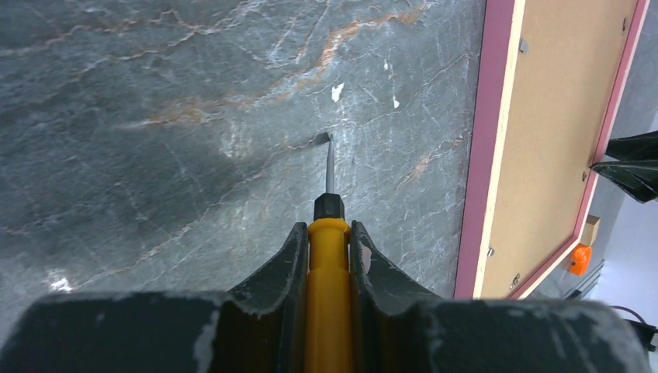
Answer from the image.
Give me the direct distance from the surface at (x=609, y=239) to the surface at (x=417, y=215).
~34.6 inches

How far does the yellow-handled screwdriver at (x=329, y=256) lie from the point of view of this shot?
~4.6 inches

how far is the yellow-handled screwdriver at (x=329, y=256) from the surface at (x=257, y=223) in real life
~2.6 inches

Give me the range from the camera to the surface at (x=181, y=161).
~5.5 inches

